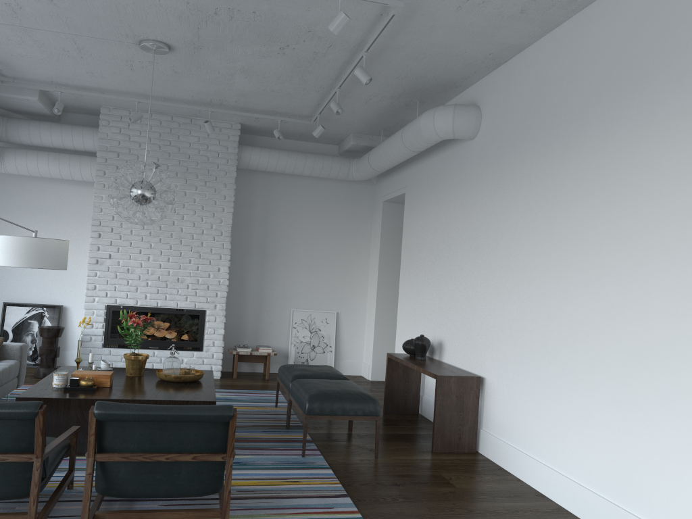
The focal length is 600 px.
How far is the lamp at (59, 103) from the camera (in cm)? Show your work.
Endpoints: (61, 94), (53, 112)
Actual span ≈ 21.9 cm
Apparent span = sqrt((61 - 53)^2 + (112 - 94)^2) = 20 px
Depth = focal length * actual span / apparent span = 600 * 21.9 / 20 = 657.0 cm
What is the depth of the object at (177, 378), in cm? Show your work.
Endpoints: (156, 375), (203, 375)
Actual span ≈ 38.8 cm
Apparent span = 203 - 156 = 47 px
Depth = focal length * actual span / apparent span = 600 * 38.8 / 47 = 495.3 cm
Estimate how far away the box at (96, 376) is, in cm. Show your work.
Endpoints: (70, 376), (113, 377)
Actual span ≈ 32.3 cm
Apparent span = sqrt((113 - 70)^2 + (377 - 376)^2) = 43 px
Depth = focal length * actual span / apparent span = 600 * 32.3 / 43 = 450.7 cm
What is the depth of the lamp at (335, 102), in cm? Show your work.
Endpoints: (336, 90), (341, 114)
Actual span ≈ 23.9 cm
Apparent span = sqrt((341 - 336)^2 + (114 - 90)^2) = 25 px
Depth = focal length * actual span / apparent span = 600 * 23.9 / 25 = 573.6 cm
